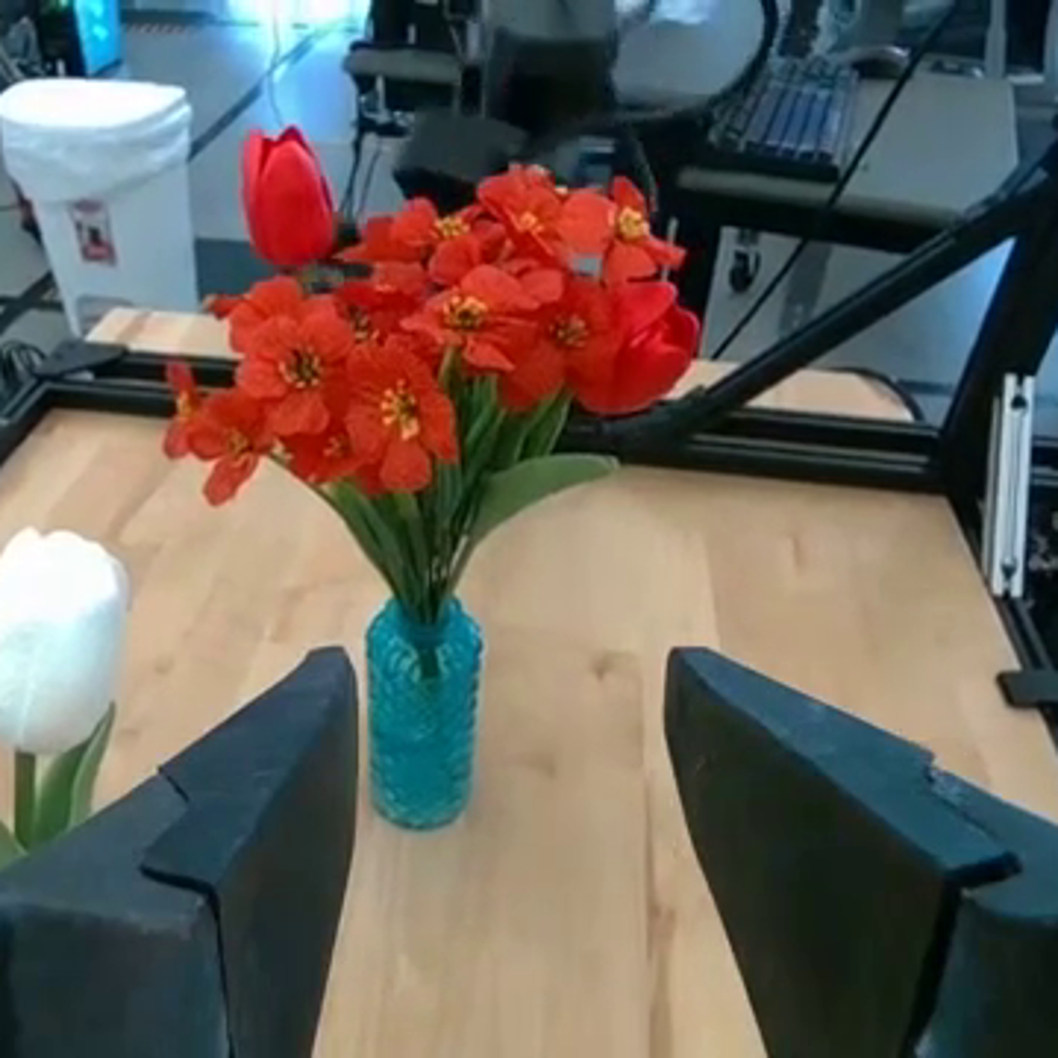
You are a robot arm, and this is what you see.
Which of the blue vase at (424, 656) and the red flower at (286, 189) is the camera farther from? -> the blue vase
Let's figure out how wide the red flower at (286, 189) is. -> 0.028 m
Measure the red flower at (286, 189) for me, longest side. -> 0.042 m
